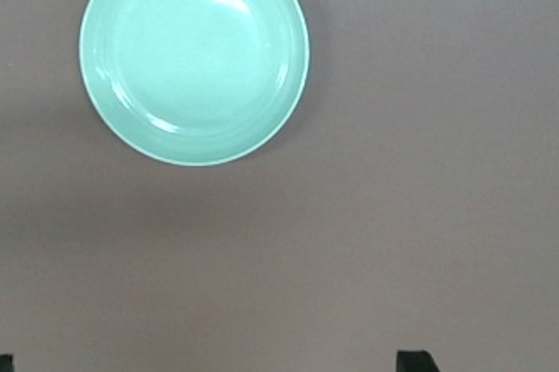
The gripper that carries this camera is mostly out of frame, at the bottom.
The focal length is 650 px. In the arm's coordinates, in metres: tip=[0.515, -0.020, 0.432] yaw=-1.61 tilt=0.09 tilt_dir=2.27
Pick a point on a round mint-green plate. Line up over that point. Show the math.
Round mint-green plate: at (194, 32)
Spot straight below the gripper: (262, 112)
Gap right in the picture ≈ -0.060 m
Gap up in the picture ≈ 0.071 m
Picture right, in the arm's axes = (cos(yaw), sin(yaw)) = (cos(-1.61), sin(-1.61)) = (-0.039, -0.999)
Picture up, in the arm's axes = (-sin(yaw), cos(yaw)) = (0.999, -0.039)
Move = gap right · picture right + gap up · picture up = -0.060 · (-0.039, -0.999) + 0.071 · (0.999, -0.039) = (0.073, 0.057) m
Target = tip + move = (0.515, -0.020) + (0.073, 0.057) = (0.588, 0.037) m
Distance to move = √(0.073² + 0.057²) = 0.093 m
Already lined up (within 0.02 m)? 0.093 ≥ 0.02, so no
